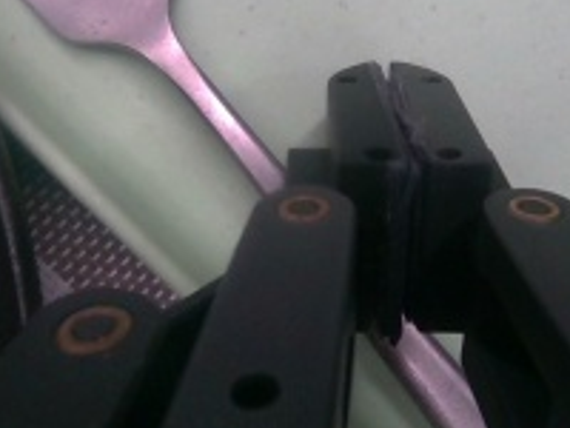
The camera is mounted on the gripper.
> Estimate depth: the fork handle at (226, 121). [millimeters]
It's roughly 105 mm from the lens.
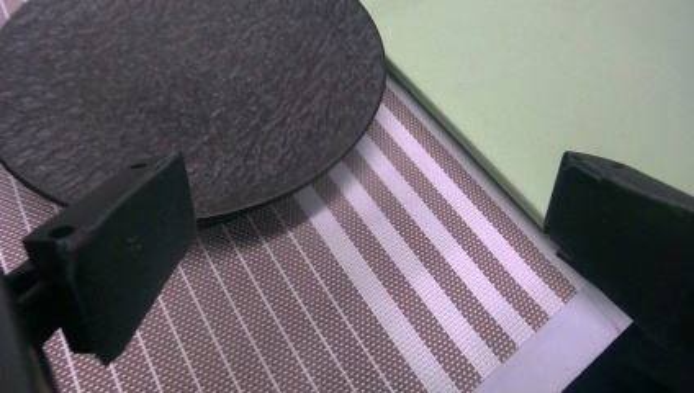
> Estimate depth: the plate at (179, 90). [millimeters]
It's roughly 203 mm from the lens.
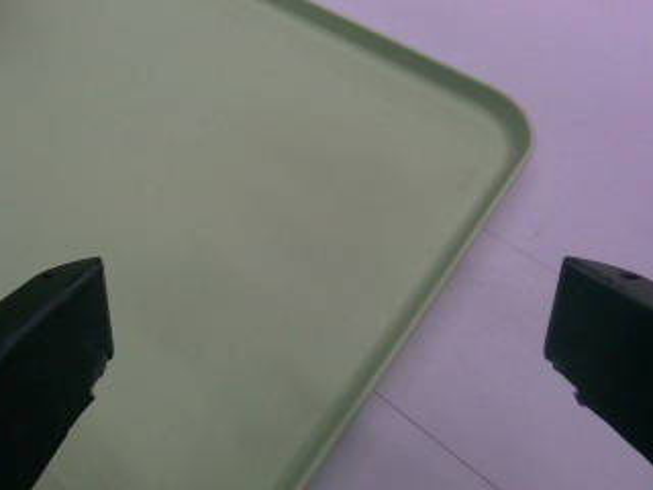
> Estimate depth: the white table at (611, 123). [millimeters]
It's roughly 257 mm from the lens.
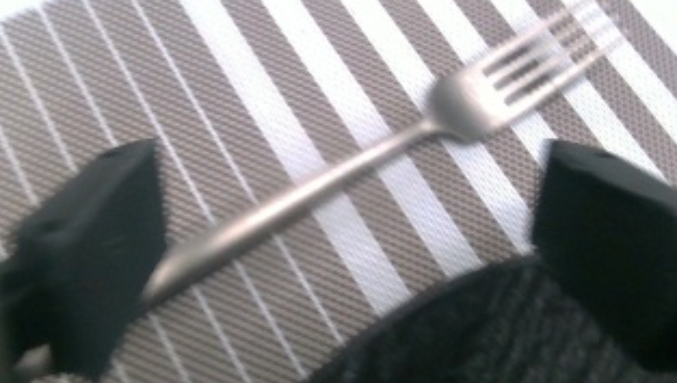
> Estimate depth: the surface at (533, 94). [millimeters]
It's roughly 149 mm from the lens.
